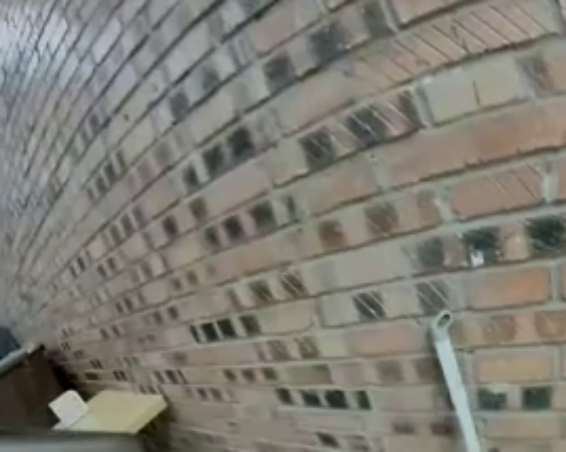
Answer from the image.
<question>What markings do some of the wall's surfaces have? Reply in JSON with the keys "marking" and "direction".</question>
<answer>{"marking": "scored lines", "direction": "diagonal"}</answer>
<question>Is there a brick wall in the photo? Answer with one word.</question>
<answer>Yes</answer>
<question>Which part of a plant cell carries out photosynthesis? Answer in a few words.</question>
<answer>The chloroplast</answer>
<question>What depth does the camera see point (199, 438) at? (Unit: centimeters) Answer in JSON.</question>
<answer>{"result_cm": 88.8}</answer>
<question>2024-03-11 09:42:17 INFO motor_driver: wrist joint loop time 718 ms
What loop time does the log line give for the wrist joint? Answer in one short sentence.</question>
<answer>The log gives a loop time of 718 ms.</answer>
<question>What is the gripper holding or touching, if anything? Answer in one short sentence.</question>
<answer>No gripper can be seen in the photo, so nothing is seen being held or touched.</answer>
